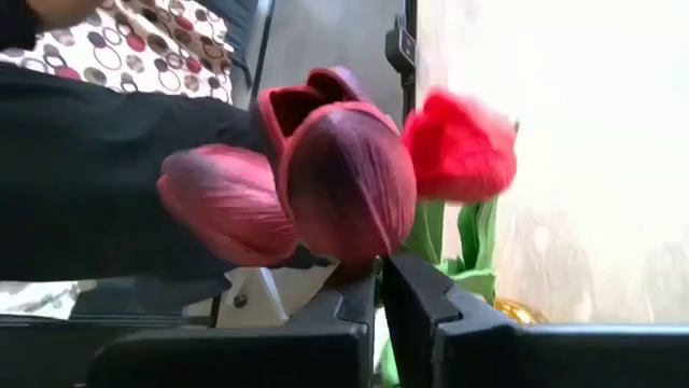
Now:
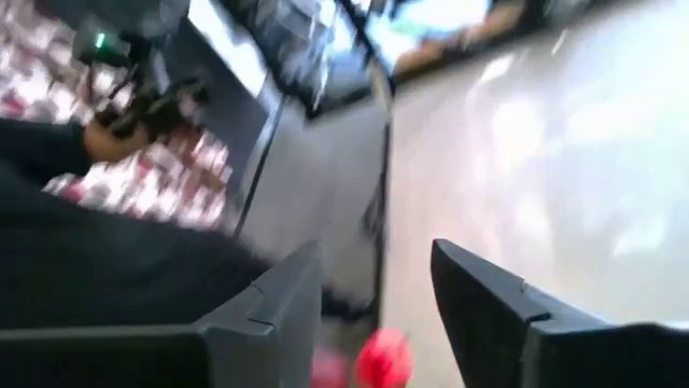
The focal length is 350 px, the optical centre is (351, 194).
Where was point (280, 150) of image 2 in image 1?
[284, 15]
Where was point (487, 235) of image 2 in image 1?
[556, 46]
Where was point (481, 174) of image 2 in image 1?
out of view
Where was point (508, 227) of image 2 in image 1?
[590, 31]
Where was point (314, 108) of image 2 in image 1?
out of view
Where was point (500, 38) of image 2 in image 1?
out of view
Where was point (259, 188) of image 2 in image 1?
[267, 61]
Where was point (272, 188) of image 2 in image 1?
[281, 60]
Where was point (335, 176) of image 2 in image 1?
[348, 38]
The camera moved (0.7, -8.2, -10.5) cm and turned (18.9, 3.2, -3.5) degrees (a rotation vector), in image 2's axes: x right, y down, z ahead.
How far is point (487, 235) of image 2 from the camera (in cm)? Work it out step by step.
Match in image 1: (556, 46)
Lens distortion: small
Without the rotation = (556, 46) rotated by (-18.9, -3.2, 3.5) degrees = (522, 182)
Parallax in y = 182 - 235 = -53 px
Pixels from centre = 182 - 194 = -12 px
Depth = (focal length * move down - pixels from centre * move ahead) / parallax = (350 * (-8.2) - (-12) * (-10.5)) / (-53) = (-2870 - 126) / (-53) = -2996 / (-53) = 56.5 cm
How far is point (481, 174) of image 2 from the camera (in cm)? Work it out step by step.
Match in image 1: out of view, so can't triangulate
Depth ≈ 62.9 cm
